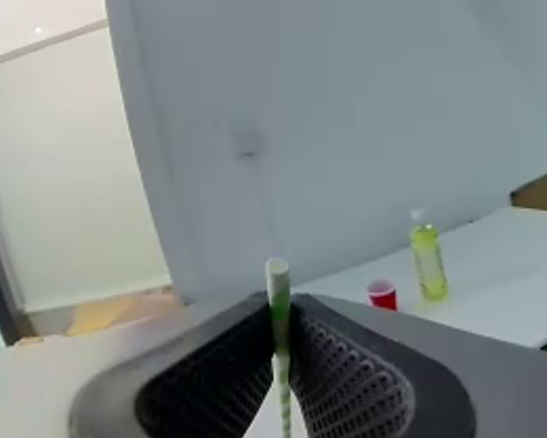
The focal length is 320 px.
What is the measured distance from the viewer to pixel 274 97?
1021mm

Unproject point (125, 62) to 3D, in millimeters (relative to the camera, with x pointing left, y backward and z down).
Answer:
(512, -927, -506)

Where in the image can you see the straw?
[280,354]

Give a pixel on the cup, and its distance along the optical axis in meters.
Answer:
(381, 295), 0.697 meters

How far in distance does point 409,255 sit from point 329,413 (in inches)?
38.18

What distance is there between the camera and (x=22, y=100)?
3.962 feet

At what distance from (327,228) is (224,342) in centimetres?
104.7

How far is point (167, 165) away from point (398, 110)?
33.63 inches

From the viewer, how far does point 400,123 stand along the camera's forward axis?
42.97 inches

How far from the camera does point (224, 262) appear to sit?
3.590 ft

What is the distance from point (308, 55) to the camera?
1.01m

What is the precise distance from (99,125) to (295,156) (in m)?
0.89

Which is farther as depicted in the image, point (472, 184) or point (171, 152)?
point (472, 184)

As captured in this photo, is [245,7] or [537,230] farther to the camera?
[245,7]

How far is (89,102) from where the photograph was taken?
1244mm

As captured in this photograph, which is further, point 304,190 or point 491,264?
point 304,190

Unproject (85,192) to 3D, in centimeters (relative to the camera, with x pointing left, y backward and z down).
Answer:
(83.9, -131.5, -8.6)

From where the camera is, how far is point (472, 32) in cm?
106.8

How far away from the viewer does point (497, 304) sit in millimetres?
596
